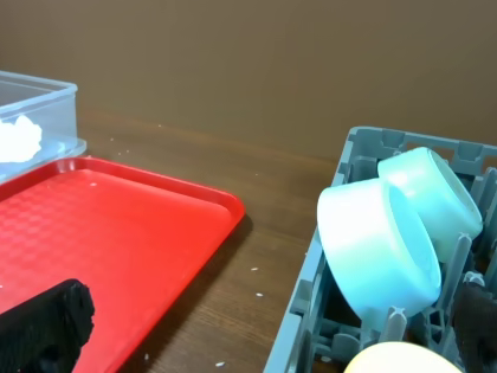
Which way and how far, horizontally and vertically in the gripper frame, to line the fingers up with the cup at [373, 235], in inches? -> To center the cup at [373, 235] on the tool axis, the gripper moves 2.7in right and 3.3in down.
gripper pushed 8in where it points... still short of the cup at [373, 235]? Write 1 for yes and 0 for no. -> 0
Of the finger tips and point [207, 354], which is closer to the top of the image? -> The finger tips are closer to the top edge than point [207, 354].
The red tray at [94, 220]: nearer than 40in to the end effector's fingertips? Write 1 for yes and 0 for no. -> 1
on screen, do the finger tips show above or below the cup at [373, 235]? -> In the shot, the finger tips are below the cup at [373, 235].
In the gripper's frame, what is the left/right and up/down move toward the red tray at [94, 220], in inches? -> It's 8.1in left and 7.0in down in the gripper's frame.
